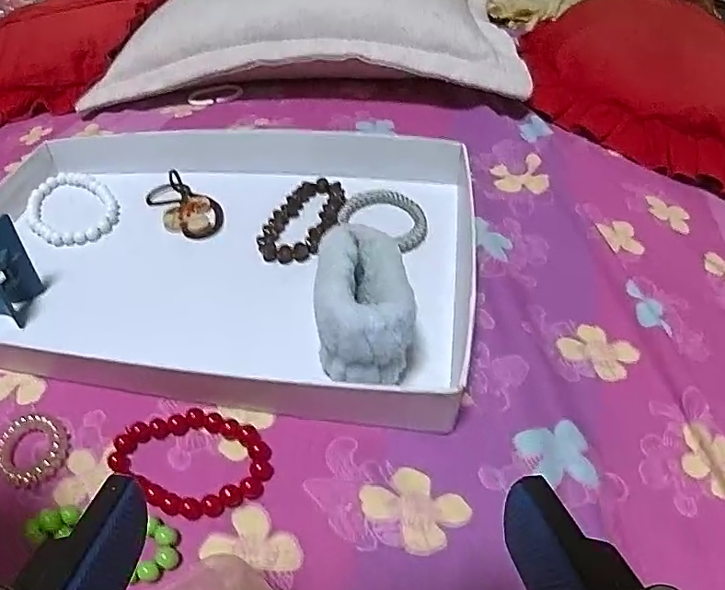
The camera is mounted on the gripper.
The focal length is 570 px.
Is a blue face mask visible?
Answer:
nope
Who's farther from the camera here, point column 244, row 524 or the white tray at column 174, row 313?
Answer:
the white tray at column 174, row 313
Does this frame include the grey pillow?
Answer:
yep
